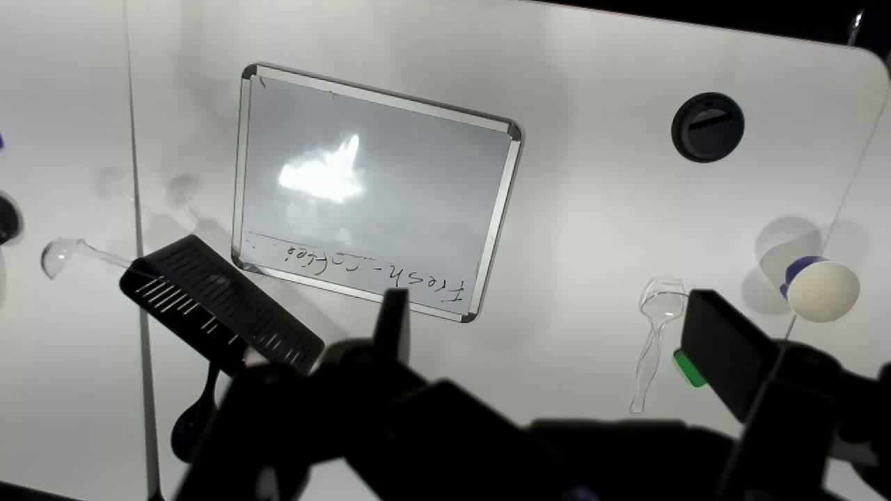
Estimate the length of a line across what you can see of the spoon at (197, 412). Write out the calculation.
True span ≈ 11.7 cm
Opposite edges: (177, 456), (218, 368)
Span in the image = √((218 − 177)² + (456 − 368)²) = 97 px
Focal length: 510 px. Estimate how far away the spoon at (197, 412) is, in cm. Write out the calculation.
Depth = focal length × true span / span in the image = 510 × 11.7 / 97 = 61.5 cm
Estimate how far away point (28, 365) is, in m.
0.832
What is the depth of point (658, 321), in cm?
68.3
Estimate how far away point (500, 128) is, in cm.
62.3
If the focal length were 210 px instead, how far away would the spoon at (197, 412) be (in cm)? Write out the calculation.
Depth = focal length × true span / span in the image = 210 × 11.7 / 97 = 25.3 cm
